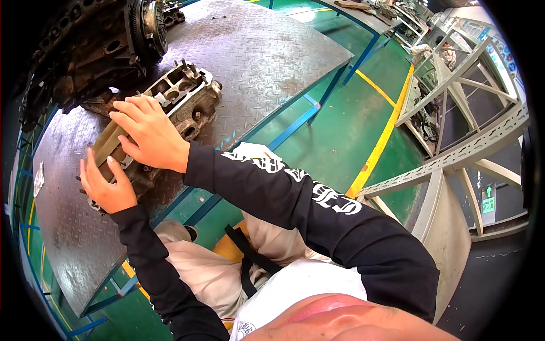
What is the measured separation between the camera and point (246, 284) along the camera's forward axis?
38.4cm

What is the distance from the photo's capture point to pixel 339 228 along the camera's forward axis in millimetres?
232

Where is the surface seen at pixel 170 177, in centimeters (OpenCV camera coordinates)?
(-24.6, 2.2, 38.5)

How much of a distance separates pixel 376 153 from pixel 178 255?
150.1 cm

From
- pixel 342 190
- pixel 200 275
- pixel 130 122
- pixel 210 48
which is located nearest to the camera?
pixel 130 122

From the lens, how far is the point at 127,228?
0.691 ft

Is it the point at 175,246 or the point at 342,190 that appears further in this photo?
the point at 342,190

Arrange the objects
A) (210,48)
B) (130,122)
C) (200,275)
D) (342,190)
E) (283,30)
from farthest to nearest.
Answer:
(342,190), (283,30), (210,48), (200,275), (130,122)

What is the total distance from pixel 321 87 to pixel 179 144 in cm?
136.2

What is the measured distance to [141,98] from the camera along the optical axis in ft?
0.69

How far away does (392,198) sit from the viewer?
1.17 metres

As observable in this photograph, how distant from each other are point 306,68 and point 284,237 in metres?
0.54

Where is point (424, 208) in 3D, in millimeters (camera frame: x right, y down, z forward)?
(542, 137, 415)

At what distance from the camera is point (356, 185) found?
117.4 cm

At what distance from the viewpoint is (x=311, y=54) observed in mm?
566

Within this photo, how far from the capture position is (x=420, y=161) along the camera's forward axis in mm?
1354

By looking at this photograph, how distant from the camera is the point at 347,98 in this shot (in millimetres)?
1418

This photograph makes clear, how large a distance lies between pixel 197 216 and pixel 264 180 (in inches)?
25.04

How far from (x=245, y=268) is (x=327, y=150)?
1017 mm

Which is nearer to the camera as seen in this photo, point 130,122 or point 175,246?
point 130,122

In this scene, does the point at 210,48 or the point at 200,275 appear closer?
the point at 200,275

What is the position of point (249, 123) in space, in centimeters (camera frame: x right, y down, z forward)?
(-5.2, -11.8, 44.5)

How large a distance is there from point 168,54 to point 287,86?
0.51m
